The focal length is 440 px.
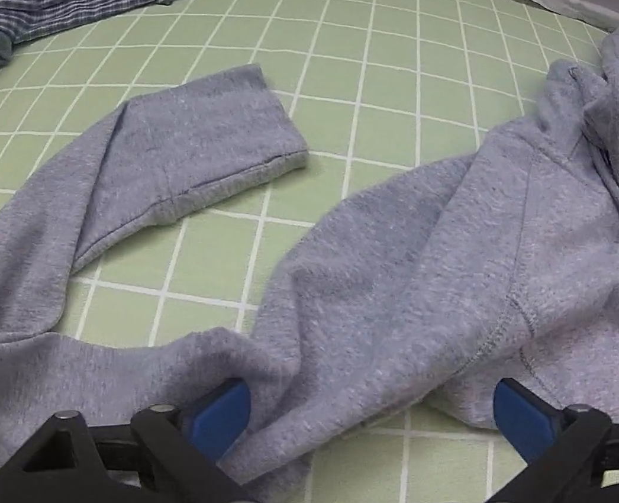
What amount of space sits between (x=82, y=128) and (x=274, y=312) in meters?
0.186

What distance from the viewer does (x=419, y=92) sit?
275 millimetres

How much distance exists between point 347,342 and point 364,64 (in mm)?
204

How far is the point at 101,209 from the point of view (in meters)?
0.216

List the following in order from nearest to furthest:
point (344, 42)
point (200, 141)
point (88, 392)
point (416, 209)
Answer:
1. point (88, 392)
2. point (416, 209)
3. point (200, 141)
4. point (344, 42)

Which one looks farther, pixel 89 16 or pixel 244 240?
pixel 89 16

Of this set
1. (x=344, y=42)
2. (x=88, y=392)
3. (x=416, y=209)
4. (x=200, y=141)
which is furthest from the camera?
(x=344, y=42)

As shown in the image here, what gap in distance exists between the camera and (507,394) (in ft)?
0.387

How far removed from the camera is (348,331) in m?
0.176

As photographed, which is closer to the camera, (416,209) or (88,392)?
(88,392)

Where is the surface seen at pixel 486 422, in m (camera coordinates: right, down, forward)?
(0.073, 0.072, 0.166)

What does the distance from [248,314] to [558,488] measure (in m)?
0.154

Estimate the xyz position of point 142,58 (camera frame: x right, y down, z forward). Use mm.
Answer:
(-125, -140, 285)

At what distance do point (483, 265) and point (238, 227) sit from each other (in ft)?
0.382

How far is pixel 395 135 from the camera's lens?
9.95 inches

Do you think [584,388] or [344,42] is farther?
[344,42]

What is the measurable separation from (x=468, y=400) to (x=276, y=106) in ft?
0.635

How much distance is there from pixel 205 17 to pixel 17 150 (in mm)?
175

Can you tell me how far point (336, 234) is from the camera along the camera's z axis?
0.674 ft

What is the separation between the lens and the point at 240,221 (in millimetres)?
219

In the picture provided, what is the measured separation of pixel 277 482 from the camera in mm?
153

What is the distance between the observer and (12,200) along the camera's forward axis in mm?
204

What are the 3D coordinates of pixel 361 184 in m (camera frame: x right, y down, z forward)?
(0.027, -0.036, 0.233)
